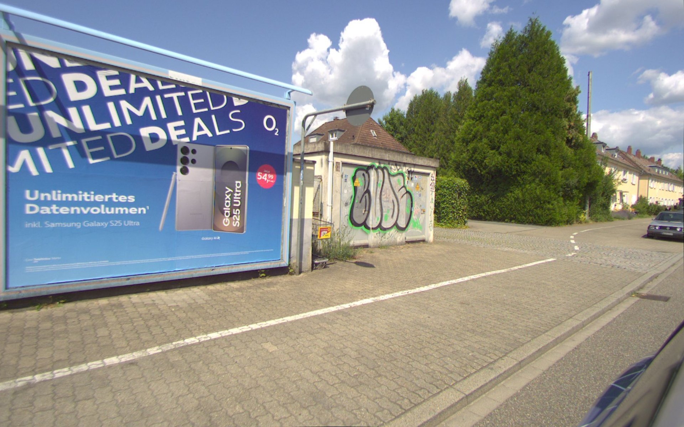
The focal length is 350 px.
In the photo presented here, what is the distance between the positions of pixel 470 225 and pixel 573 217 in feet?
26.6

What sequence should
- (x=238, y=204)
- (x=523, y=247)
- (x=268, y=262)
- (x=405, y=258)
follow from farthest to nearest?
(x=523, y=247) > (x=405, y=258) > (x=268, y=262) > (x=238, y=204)

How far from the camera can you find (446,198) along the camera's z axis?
19267mm

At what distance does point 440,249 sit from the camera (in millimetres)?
10026

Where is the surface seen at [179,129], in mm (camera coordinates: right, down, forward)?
(-2244, -1090, 5024)

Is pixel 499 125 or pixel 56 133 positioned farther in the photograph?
pixel 499 125

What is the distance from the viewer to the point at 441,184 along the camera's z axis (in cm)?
2092

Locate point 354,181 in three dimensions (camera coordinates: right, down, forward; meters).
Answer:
(0.44, -0.70, 9.26)

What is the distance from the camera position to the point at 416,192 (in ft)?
36.6

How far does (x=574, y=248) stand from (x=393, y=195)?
700 cm

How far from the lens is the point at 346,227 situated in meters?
8.51

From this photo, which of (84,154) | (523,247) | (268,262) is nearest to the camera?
(84,154)

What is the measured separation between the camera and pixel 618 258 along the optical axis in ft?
33.2

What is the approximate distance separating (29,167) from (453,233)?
14343 mm

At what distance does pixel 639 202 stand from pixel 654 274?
162 ft

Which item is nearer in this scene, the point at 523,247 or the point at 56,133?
the point at 56,133

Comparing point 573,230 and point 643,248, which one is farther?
point 573,230

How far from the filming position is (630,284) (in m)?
6.96

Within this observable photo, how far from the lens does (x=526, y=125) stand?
75.0 ft

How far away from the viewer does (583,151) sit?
23.5m

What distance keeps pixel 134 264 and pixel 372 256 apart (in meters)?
5.28

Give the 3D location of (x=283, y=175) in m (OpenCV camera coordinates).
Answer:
(-0.96, -0.58, 6.21)

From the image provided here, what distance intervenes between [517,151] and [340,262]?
19024 mm
